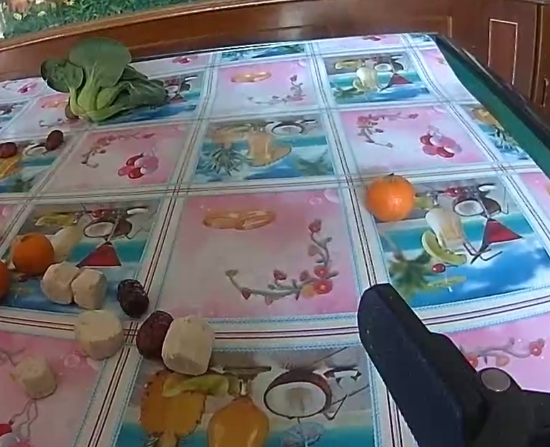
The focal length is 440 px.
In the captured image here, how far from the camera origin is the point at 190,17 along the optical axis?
120.2 centimetres

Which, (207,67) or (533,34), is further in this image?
(533,34)

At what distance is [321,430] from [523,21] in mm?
1437

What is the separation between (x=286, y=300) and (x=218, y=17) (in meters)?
1.16

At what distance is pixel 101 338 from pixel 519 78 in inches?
58.97

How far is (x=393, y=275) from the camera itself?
0.28 m

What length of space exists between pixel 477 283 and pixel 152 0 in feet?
4.38

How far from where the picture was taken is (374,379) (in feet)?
0.71

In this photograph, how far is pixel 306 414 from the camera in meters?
0.20

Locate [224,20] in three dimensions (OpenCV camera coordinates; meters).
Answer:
(-0.135, -0.606, 1.217)

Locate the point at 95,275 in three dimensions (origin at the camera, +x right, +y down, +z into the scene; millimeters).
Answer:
(-109, 34, 256)

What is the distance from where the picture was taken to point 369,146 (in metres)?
0.41

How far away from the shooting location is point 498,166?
0.36 meters

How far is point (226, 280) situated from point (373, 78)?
14.55 inches

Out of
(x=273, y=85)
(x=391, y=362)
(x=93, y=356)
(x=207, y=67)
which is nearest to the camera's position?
(x=391, y=362)

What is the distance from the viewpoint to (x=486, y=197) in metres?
0.33

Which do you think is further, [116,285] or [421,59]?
[421,59]

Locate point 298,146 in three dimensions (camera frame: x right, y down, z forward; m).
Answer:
(0.023, -0.072, 0.418)

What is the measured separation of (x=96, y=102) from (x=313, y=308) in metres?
0.38

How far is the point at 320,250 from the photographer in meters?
0.30

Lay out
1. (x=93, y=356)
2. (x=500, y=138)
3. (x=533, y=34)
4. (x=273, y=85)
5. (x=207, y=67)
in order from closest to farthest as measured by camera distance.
(x=93, y=356) < (x=500, y=138) < (x=273, y=85) < (x=207, y=67) < (x=533, y=34)

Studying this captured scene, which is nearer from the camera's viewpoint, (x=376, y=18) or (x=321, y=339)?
(x=321, y=339)

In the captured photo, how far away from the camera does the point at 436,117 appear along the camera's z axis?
443 millimetres
